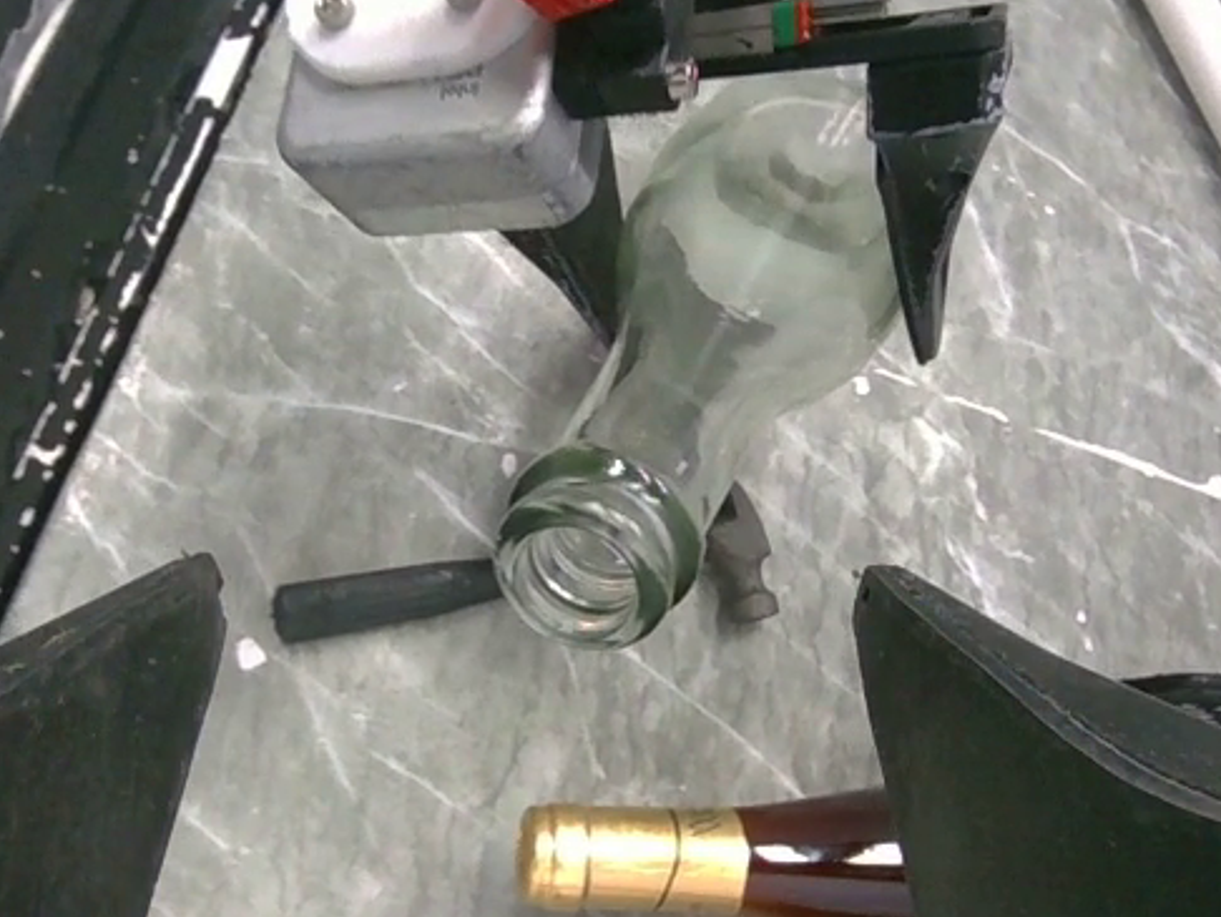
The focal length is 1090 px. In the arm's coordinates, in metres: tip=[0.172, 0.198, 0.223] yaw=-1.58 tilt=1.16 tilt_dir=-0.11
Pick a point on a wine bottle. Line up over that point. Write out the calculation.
Wine bottle: pixel (792, 860)
Going straight down, the gripper lands at: (408, 697)
Offset right in the picture ~ 0.107 m
Offset up in the picture ~ -0.048 m
Picture right, in the arm's axes = (cos(yaw), sin(yaw)) = (cos(-1.58), sin(-1.58)) = (-0.009, -1.000)
Picture up, in the arm's axes = (-sin(yaw), cos(yaw)) = (1.000, -0.009)
Move = offset right * picture right + offset up * picture up = 0.107 * (-0.009, -1.000) + (-0.048) * (1.000, -0.009) = (-0.049, -0.107) m
Goal = tip + move = (0.172, 0.198) + (-0.049, -0.107) = (0.123, 0.091) m
Distance to move = sqrt((-0.049)**2 + (-0.107)**2) = 0.118 m
Lined up to begin with (within 0.02 m)? 0.118 >= 0.02, so no
